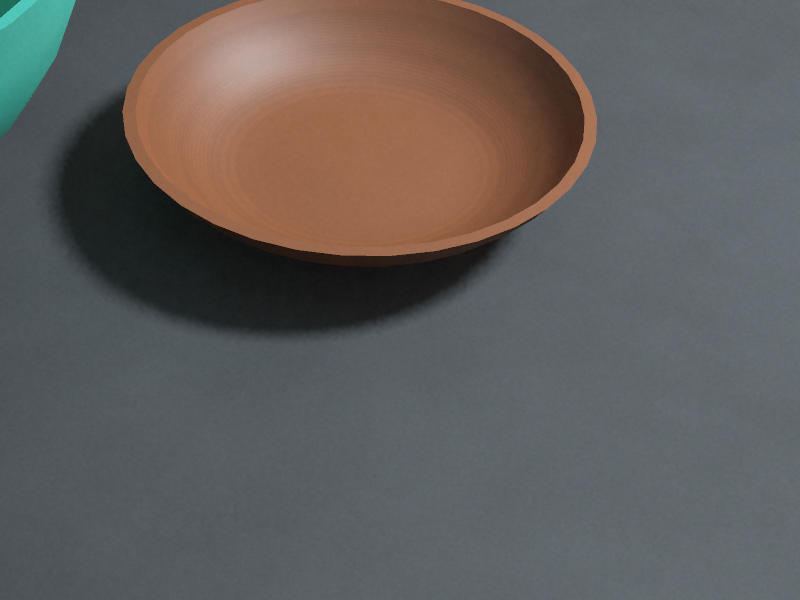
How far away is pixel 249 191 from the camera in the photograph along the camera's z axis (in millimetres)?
331

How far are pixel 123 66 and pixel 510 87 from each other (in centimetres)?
10.8

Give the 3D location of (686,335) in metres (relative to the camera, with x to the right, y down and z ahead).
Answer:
(0.064, 0.008, 0.306)

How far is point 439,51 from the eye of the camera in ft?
1.203

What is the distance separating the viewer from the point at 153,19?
0.395 m

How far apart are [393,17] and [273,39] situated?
0.109ft

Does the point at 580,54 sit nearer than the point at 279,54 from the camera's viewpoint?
No

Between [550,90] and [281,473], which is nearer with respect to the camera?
[281,473]

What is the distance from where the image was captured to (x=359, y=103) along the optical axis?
0.361 metres

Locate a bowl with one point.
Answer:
[360, 126]

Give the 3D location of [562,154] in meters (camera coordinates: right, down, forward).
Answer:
(0.039, -0.035, 0.328)

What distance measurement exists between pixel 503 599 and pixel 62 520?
8.5cm

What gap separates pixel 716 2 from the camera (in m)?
0.417

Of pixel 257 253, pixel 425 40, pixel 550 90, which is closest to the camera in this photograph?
pixel 257 253

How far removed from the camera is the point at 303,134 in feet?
1.147

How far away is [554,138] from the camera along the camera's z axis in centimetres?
33.6

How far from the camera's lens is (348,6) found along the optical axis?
1.212ft

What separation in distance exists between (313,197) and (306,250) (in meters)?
0.045
